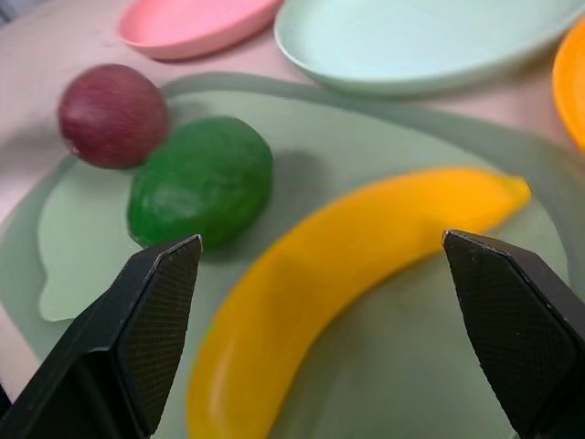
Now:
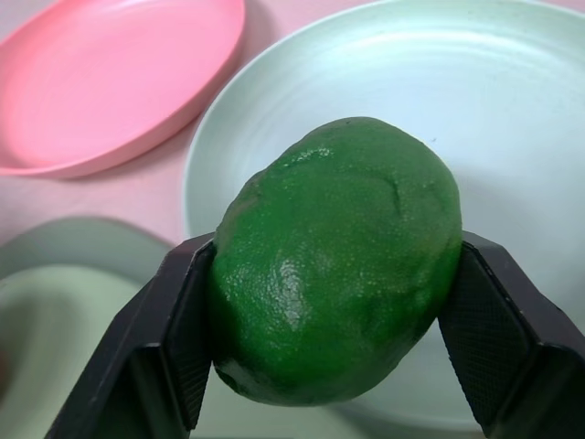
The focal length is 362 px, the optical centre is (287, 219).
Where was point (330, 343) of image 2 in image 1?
moved
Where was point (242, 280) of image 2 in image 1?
moved
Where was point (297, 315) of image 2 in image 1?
moved
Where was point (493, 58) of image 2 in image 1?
out of view
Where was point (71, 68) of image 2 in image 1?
[167, 16]
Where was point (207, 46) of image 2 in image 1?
out of view
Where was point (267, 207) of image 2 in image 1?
moved
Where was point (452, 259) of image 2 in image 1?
on the gripper
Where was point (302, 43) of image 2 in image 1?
out of view
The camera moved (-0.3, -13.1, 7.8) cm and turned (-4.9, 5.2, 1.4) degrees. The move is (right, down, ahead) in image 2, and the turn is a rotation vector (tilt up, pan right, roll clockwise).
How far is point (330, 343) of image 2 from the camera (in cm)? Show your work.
In image 1: it moved, so can't triangulate
Estimated depth ≈ 6.4 cm
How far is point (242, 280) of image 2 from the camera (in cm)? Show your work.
In image 1: it moved, so can't triangulate
Estimated depth ≈ 6.9 cm
